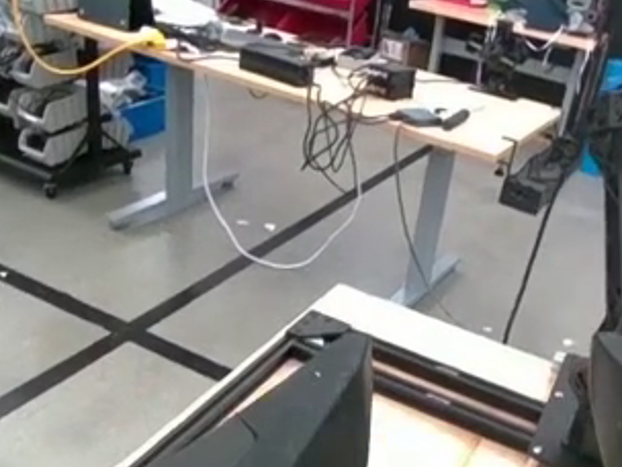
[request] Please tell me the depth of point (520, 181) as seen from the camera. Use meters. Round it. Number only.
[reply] 2.01
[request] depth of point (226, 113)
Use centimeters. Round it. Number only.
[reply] 444
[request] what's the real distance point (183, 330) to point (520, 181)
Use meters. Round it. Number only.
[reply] 1.27
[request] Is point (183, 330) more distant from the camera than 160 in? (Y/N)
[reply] N
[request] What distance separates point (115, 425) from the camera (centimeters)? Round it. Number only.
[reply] 199
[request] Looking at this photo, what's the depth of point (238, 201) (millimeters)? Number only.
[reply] 3345
